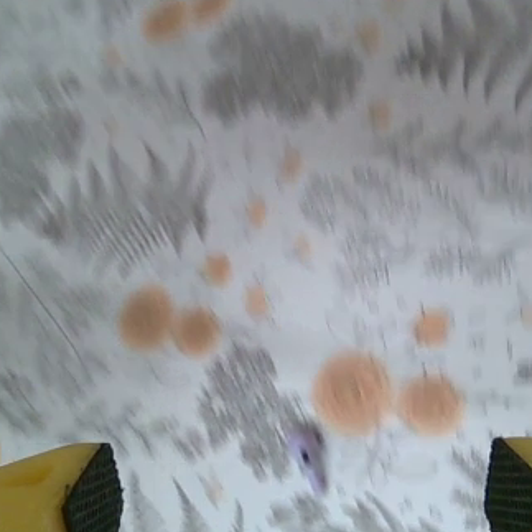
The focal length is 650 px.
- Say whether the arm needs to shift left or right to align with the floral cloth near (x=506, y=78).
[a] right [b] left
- a
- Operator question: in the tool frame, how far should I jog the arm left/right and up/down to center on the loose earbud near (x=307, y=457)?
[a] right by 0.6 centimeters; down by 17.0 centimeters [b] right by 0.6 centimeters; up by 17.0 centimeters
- a
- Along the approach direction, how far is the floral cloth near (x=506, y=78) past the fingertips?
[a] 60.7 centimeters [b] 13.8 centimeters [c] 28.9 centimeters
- c
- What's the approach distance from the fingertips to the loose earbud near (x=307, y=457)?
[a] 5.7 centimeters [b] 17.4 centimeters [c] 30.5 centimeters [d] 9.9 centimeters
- b
